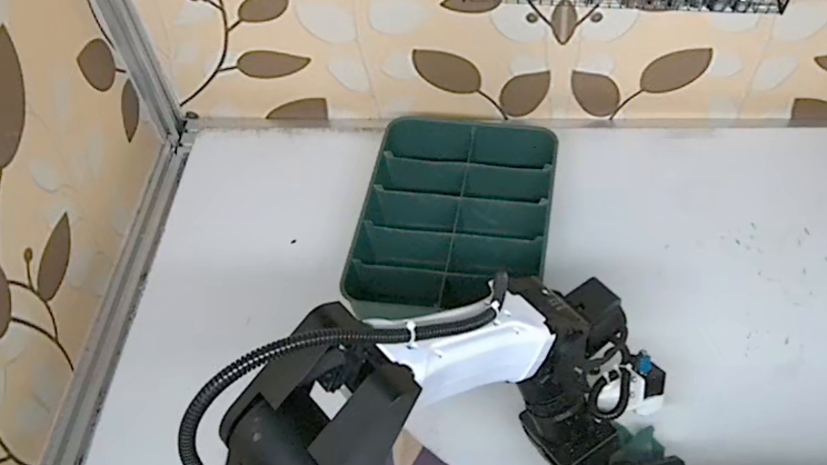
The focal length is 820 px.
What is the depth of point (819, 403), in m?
0.944
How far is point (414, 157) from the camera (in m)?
1.100
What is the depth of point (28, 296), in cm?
92.8
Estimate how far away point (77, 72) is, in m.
1.035
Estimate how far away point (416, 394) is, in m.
0.516
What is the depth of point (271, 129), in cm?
123.0
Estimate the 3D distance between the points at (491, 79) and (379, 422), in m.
0.774
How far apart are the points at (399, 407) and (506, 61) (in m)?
0.762
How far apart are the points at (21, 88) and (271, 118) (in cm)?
38.4
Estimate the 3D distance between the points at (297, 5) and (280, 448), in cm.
73.7
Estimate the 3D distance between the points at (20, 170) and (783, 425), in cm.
89.4
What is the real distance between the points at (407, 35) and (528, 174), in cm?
26.2
